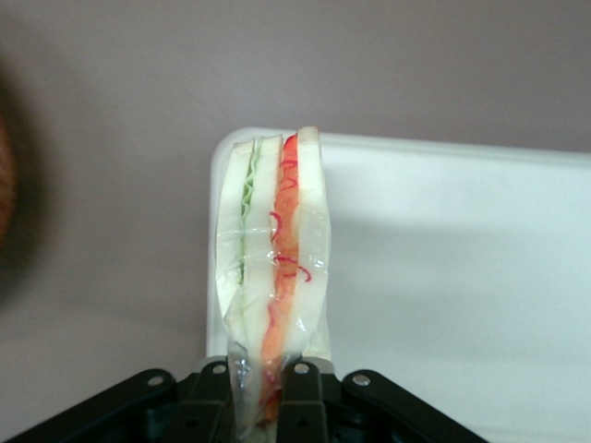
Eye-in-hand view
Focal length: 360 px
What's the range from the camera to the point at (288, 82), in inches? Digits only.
11.0
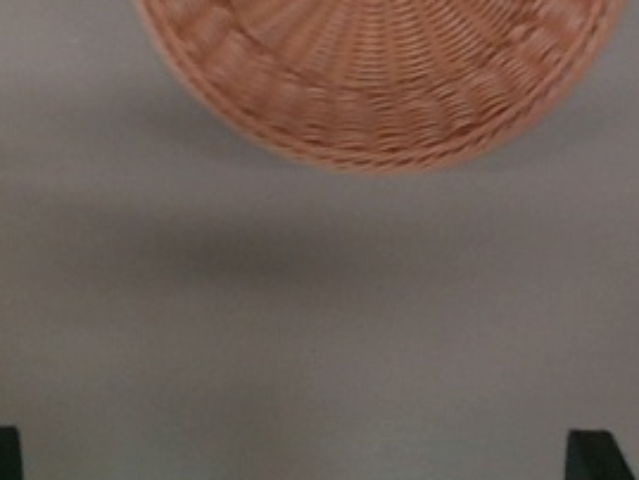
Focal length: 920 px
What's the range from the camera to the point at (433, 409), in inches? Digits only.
26.8
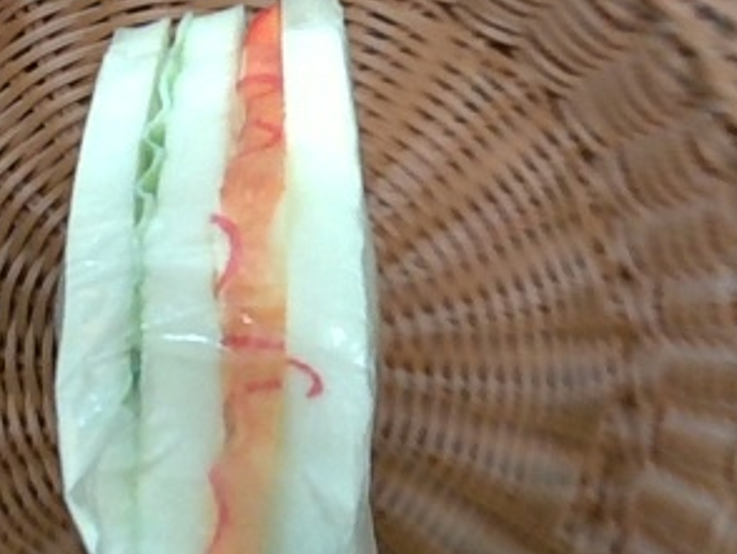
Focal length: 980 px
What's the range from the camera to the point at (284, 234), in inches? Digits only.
5.8
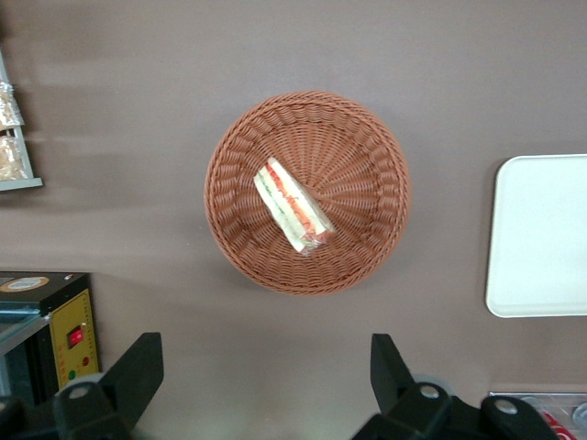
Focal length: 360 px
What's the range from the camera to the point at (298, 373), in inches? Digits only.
24.8
